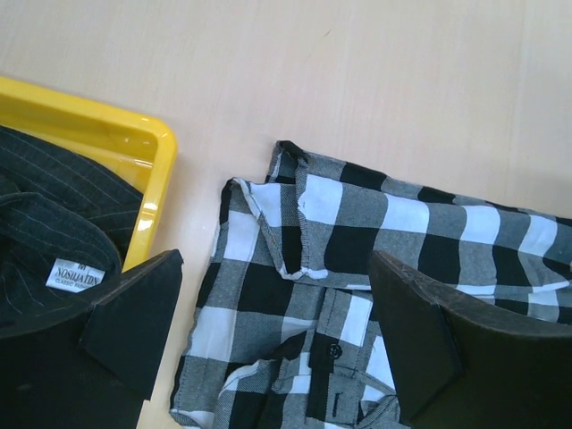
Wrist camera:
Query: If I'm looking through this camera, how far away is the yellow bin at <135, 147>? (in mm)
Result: The distance between the lens and the yellow bin at <135, 147> is 263 mm.
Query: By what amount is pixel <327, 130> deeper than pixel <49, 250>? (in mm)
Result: From the viewpoint, pixel <327, 130> is farther than pixel <49, 250> by approximately 84 mm.
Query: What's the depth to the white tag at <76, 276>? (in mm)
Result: The white tag at <76, 276> lies at roughly 251 mm from the camera.
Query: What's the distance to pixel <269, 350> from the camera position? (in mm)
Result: The camera depth at pixel <269, 350> is 283 mm.
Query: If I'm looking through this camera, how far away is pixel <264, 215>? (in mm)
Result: From the viewpoint of this photo, pixel <264, 215> is 288 mm away.
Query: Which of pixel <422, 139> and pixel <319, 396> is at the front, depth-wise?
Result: In the depth comparison of pixel <422, 139> and pixel <319, 396>, the closer one is pixel <319, 396>.
